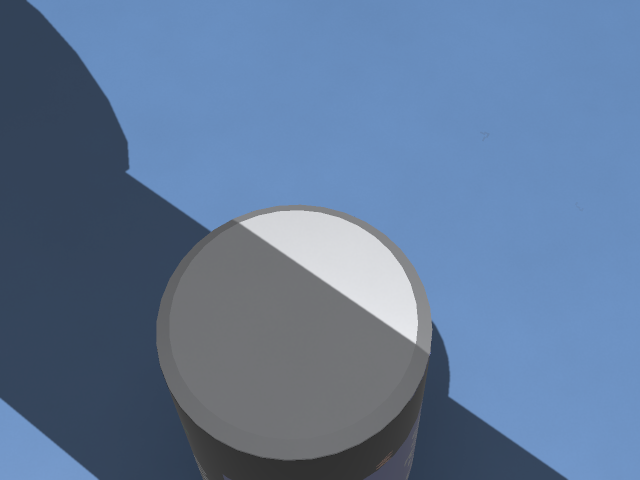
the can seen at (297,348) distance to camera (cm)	31.3
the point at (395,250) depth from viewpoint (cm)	32.7
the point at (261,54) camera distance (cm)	49.1
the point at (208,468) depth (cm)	34.8
